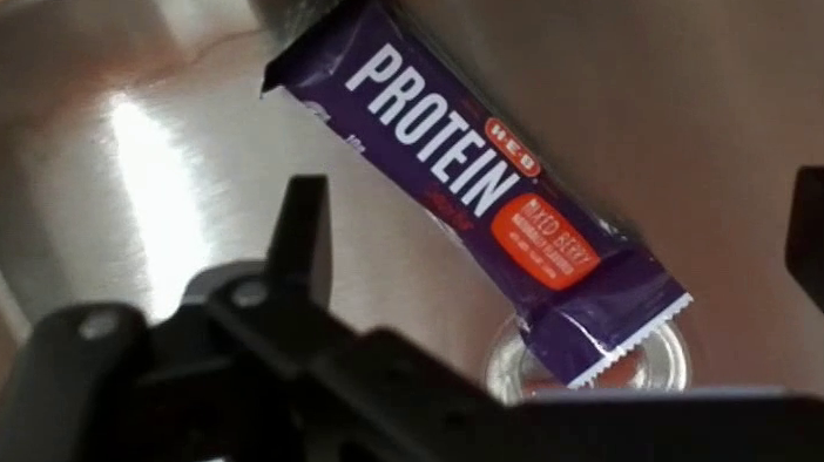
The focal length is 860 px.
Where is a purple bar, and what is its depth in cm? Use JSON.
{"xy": [592, 290], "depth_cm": 26.0}
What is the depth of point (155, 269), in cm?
27.6
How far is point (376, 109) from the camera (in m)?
0.241
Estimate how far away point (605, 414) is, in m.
0.092
